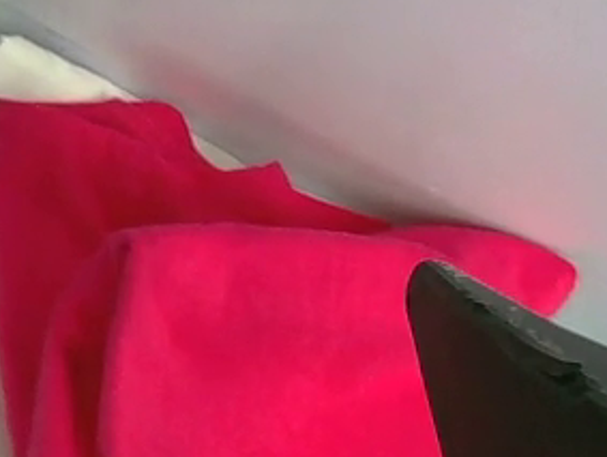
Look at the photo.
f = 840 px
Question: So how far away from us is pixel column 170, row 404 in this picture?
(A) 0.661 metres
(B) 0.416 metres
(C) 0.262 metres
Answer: C

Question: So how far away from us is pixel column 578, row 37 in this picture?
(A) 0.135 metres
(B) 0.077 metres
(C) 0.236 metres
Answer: C

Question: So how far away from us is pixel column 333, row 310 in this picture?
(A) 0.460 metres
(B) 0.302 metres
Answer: B

